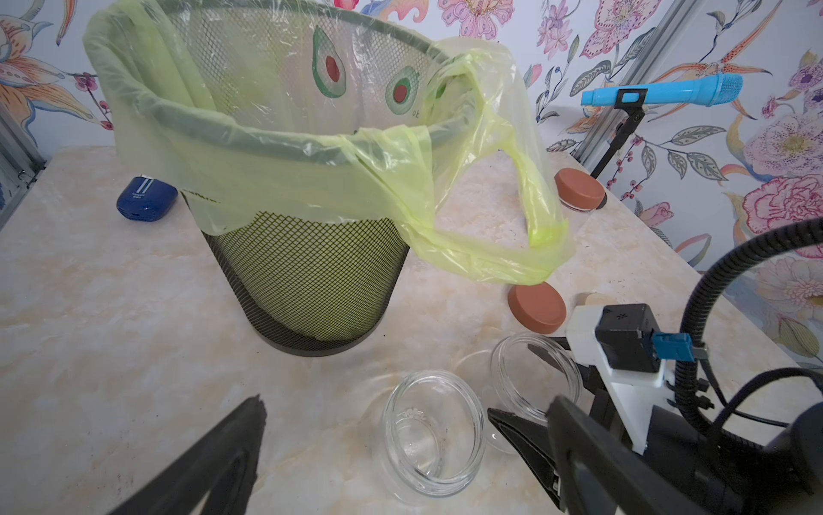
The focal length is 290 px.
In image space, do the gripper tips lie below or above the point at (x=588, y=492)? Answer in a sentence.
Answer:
The gripper tips appear above the point at (x=588, y=492) in the frame.
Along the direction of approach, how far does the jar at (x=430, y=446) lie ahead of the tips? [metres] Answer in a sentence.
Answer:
The jar at (x=430, y=446) lies ahead of the gripper tips, along the gripper axis, by 0.121 metres.
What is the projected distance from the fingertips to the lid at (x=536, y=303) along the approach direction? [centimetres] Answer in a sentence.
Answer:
The along-axis distance from the fingertips to the lid at (x=536, y=303) works out to 28.7 centimetres.
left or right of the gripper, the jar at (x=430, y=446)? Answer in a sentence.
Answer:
To reach the jar at (x=430, y=446), the hand has to go right.
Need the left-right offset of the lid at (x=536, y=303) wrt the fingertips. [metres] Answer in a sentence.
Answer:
To line the gripper up with the lid at (x=536, y=303), it needs to move 0.191 metres right.
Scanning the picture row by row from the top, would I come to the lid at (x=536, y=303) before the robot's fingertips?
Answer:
Yes.
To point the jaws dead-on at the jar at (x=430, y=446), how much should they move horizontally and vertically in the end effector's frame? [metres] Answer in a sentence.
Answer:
To line the gripper up with the jar at (x=430, y=446) in its own frame, it should move 0.024 metres right and 0.219 metres down.
